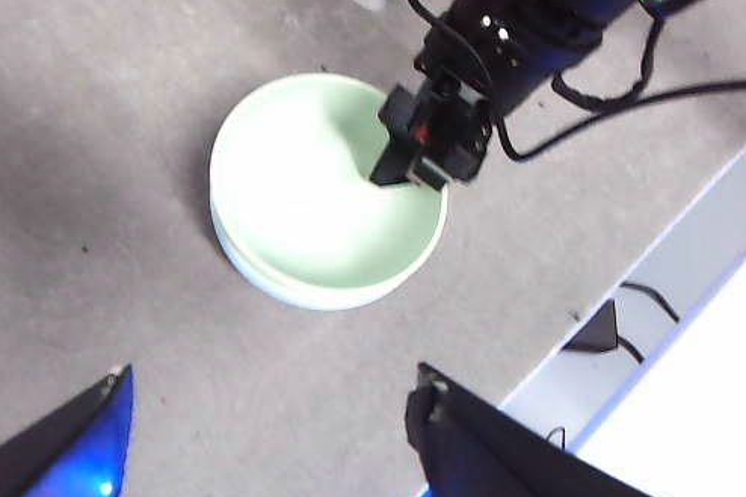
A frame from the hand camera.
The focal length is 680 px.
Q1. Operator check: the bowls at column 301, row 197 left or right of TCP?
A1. right

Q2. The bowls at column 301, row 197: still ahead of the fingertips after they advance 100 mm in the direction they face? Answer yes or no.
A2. yes

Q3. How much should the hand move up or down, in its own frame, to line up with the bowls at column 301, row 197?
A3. down by 51 mm

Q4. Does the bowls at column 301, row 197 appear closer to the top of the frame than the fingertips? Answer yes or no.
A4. yes

